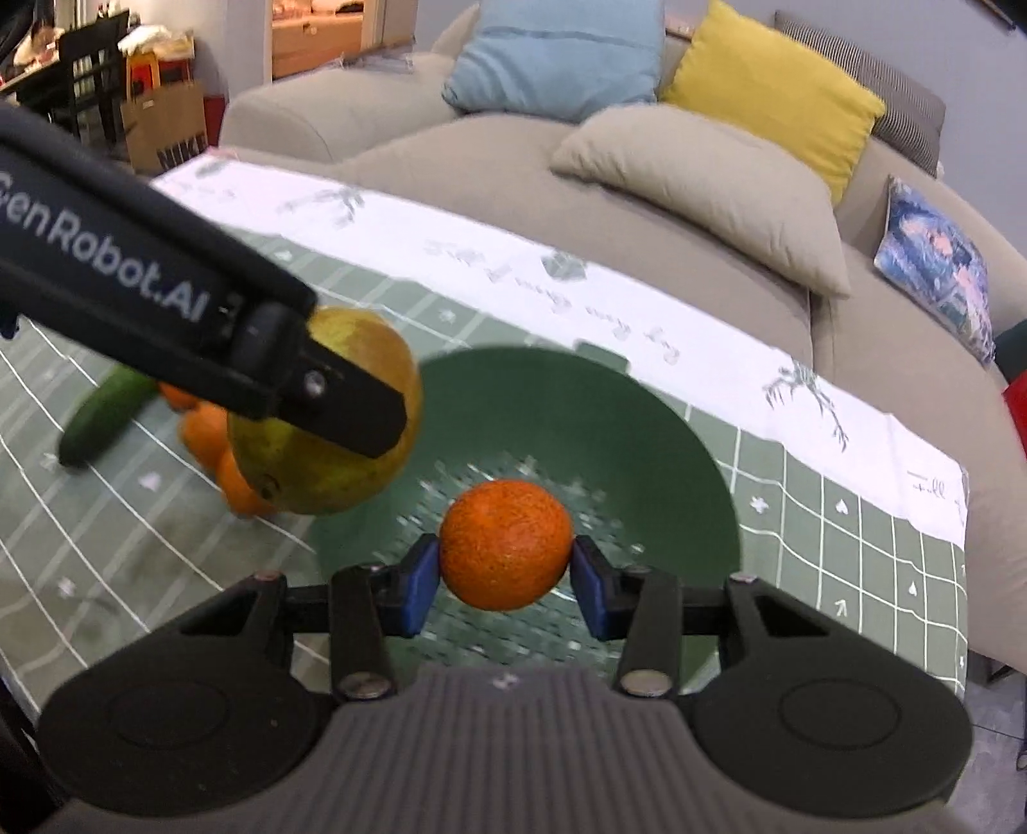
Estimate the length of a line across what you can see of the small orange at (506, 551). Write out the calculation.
Physical span ≈ 3.9 cm
Edge pixels: (506, 480), (506, 610)
Apparent span = 610 - 480 = 130 px
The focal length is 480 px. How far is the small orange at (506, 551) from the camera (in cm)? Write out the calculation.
Depth = focal length * physical span / apparent span = 480 * 3.9 / 130 = 14.4 cm
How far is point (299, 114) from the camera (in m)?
0.607
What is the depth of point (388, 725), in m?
0.046
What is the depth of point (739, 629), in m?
0.068
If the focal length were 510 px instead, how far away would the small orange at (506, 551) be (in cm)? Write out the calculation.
Depth = focal length * physical span / apparent span = 510 * 3.9 / 130 = 15.3 cm
